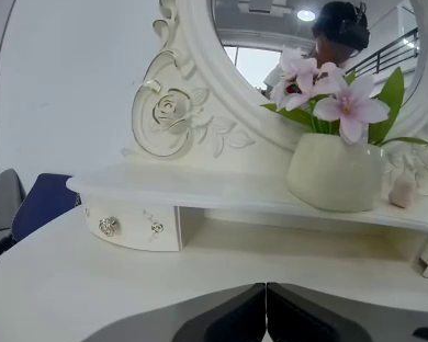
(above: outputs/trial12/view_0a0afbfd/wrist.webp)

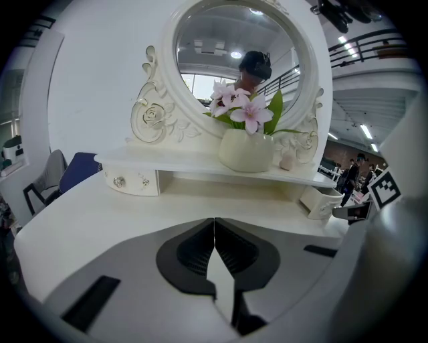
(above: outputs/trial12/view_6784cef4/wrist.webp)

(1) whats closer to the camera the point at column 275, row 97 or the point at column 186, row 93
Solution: point at column 275, row 97
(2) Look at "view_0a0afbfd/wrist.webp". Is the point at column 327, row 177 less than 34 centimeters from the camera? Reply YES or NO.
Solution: YES.
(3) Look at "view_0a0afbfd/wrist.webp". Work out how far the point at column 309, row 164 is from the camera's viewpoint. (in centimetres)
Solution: 15.7
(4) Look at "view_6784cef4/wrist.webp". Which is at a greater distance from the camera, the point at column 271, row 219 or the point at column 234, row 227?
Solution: point at column 271, row 219
